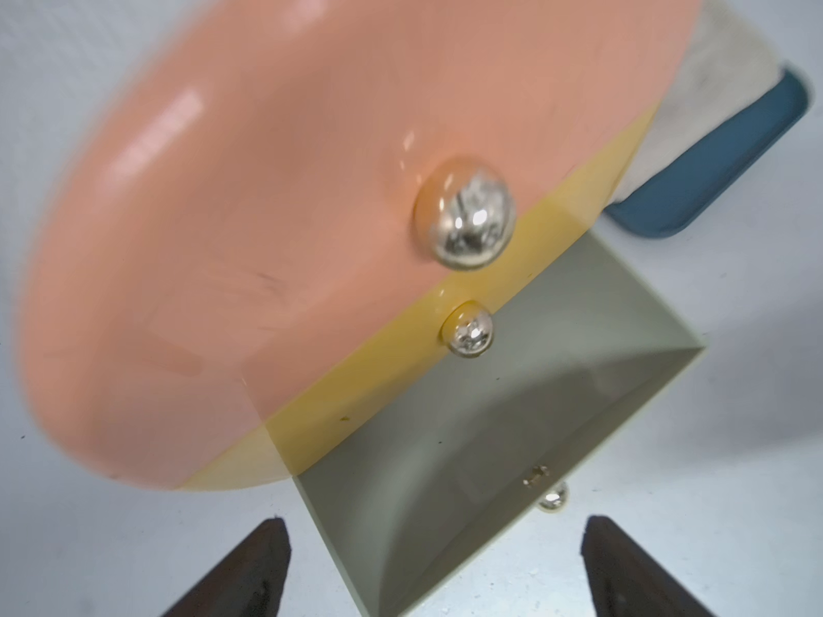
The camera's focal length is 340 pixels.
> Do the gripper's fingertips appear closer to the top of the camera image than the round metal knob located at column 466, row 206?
no
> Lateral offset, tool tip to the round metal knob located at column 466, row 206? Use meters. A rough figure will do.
right by 0.01
